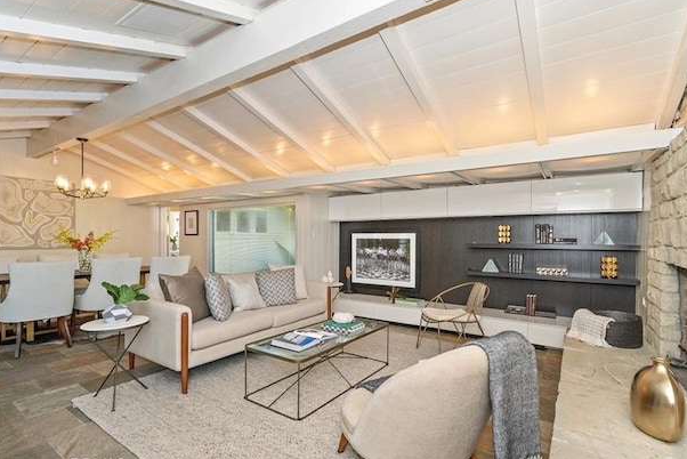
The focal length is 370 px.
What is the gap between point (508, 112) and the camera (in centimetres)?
334

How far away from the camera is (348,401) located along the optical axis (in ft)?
6.86

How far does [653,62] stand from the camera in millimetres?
2564

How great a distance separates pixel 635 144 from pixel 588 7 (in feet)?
3.99

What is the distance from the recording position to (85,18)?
2548 mm

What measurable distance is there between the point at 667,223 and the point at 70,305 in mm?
5839

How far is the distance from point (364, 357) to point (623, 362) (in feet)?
7.33

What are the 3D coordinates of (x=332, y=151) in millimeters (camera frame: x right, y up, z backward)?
(-139, 1000, -4712)

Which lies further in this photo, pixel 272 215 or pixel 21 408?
pixel 272 215

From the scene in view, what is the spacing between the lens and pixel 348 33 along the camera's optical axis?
7.13ft

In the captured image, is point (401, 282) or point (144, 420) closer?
point (144, 420)

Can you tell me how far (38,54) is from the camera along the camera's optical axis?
3091mm

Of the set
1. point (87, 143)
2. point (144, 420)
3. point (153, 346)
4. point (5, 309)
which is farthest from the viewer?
point (87, 143)

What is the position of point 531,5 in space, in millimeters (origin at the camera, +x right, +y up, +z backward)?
(1122, 1340, -2206)

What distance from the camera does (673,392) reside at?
181cm

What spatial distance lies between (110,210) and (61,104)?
3178 millimetres

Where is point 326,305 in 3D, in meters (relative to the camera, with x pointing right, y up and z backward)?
(-0.22, -0.99, -4.80)

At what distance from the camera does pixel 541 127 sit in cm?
322

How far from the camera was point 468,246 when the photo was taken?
498cm

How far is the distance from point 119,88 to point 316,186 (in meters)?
2.50

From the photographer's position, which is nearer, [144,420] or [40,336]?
[144,420]

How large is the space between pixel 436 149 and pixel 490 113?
89cm

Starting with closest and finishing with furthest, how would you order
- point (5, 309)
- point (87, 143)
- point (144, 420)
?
point (144, 420) < point (5, 309) < point (87, 143)
